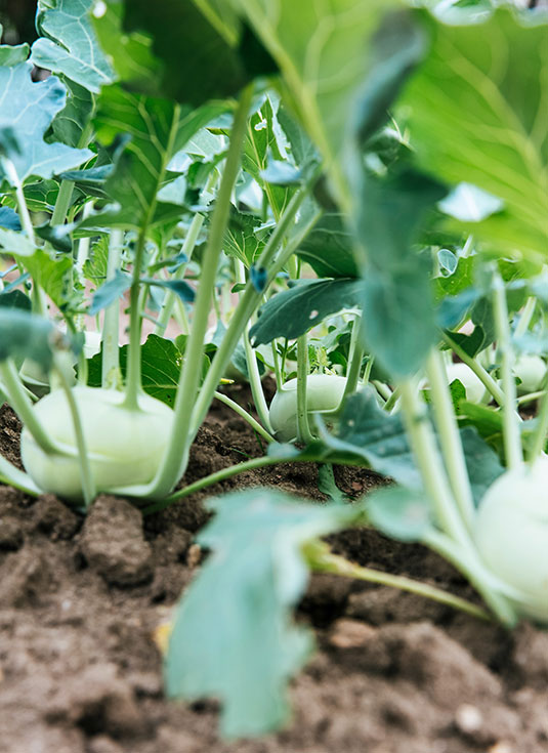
the kohlrabi leaf at pixel <249, 608> z distance from camera - 37.7 centimeters
the kohlrabi bulb at pixel <104, 442> z distance from camera - 53.4 centimeters
the pale green stalk at pixel <507, 373> z distance from camera - 49.9 centimeters
